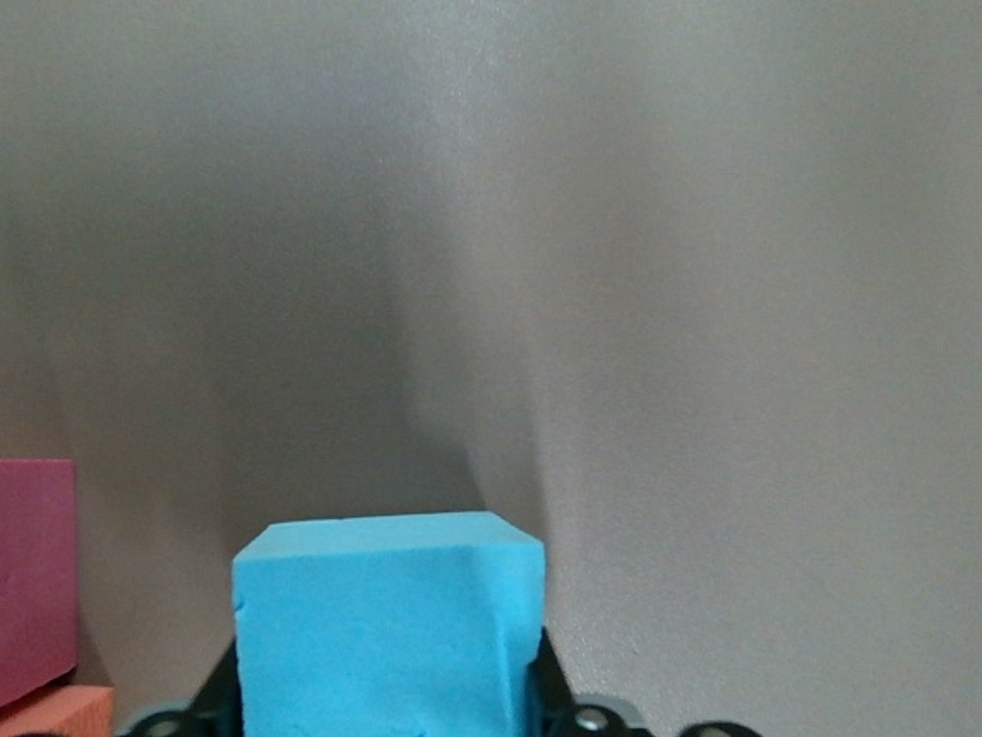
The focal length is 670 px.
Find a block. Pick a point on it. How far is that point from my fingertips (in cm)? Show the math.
Where the fingertips would meet: at (394, 655), depth ≈ 16.4 cm
Block: at (389, 629), depth ≈ 12.7 cm
Forward = object depth − fingertip depth = 12.7 − 16.4 = -3.7 cm
Right of the fingertips ≈ 0.2 cm
Down from the fingertips ≈ -1.8 cm
Distance = √(forward² + right² + down²) = √((-3.7)² + 0.2² + (-1.8)²) = 4.1 cm
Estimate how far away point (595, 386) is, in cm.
19.9
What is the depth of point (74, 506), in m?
0.194
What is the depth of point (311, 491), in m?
0.195
